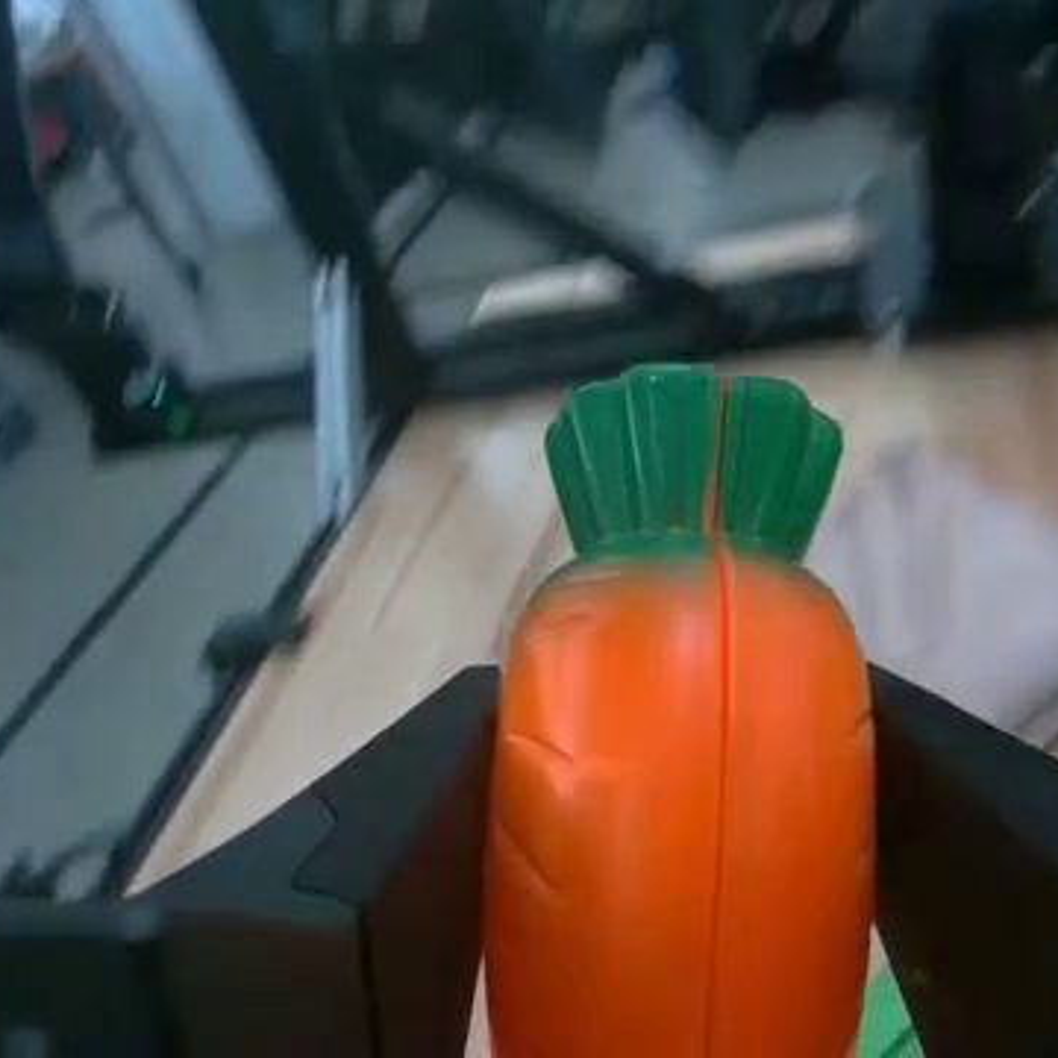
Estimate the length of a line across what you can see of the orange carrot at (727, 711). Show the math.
Real span ≈ 3.4 cm
Edges: (501, 711), (868, 711)
Apparent span = 868 - 501 = 367 px
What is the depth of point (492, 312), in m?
0.699
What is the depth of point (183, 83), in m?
3.799
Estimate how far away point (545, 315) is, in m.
0.664
